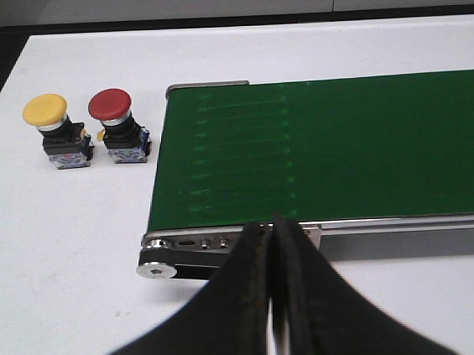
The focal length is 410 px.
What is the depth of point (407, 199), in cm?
30.9
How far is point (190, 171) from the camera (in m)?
0.335
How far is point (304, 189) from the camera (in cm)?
32.0
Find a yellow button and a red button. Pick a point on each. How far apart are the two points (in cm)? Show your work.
Yellow button: pixel (45, 110), depth ≈ 37.4 cm
Red button: pixel (111, 103), depth ≈ 37.6 cm
Difference across the image ≈ 5.8 cm
Depth difference = 37.6 - 37.4 = 0.2 cm
Total distance = √(difference across the image² + depth difference²) = √(5.8² + 0.2²) = 5.8 cm
